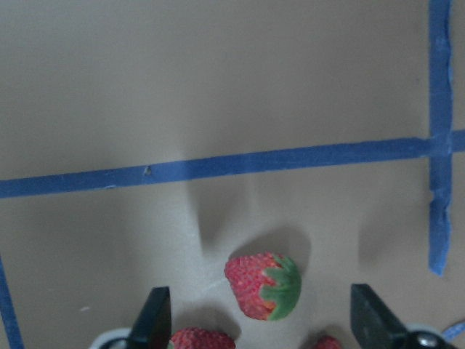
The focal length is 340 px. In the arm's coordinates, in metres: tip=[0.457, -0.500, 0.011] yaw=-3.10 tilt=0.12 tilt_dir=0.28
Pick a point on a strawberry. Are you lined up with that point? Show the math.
Strawberry: pixel (265, 283)
Going straight down, the gripper lands at: (259, 297)
Offset right in the image ≈ 0.004 m
Offset up in the image ≈ 0.014 m
Image right, in the arm's axes = (cos(yaw), sin(yaw)) = (cos(-3.10), sin(-3.10)) = (-0.999, -0.042)
Image up, in the arm's axes = (-sin(yaw), cos(yaw)) = (0.042, -0.999)
Move = offset right * image right + offset up * image up = 0.004 * (-0.999, -0.042) + 0.014 * (0.042, -0.999) = (-0.003, -0.014) m
New position = tip + move = (0.457, -0.500) + (-0.003, -0.014) = (0.454, -0.514) m
Distance to move = sqrt((-0.003)^2 + (-0.014)^2) = 0.014 m
Lined up (within 0.02 m)? 0.014 < 0.02, so yes
